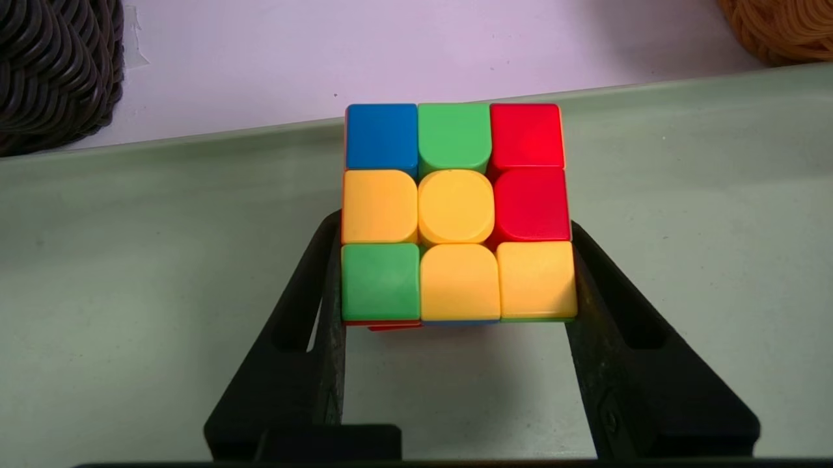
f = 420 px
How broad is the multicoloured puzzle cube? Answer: 56 millimetres
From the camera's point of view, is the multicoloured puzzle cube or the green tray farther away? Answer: The green tray
